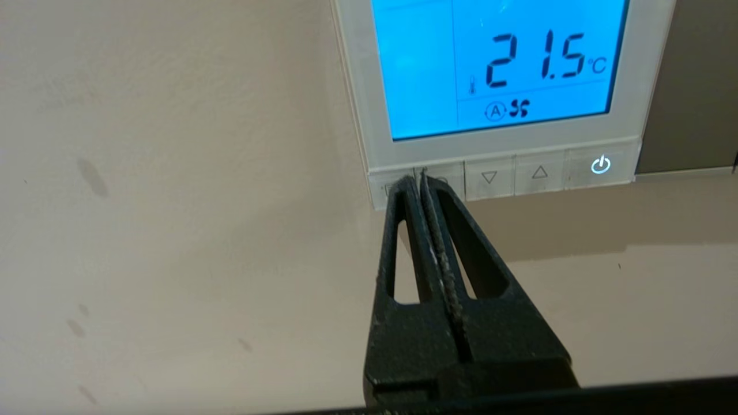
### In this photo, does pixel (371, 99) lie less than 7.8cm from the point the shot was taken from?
no

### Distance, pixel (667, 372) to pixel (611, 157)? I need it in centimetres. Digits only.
14.0

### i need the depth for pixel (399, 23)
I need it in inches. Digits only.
3.6

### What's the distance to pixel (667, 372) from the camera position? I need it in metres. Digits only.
0.179

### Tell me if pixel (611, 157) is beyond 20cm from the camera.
no

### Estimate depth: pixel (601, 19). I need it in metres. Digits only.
0.089

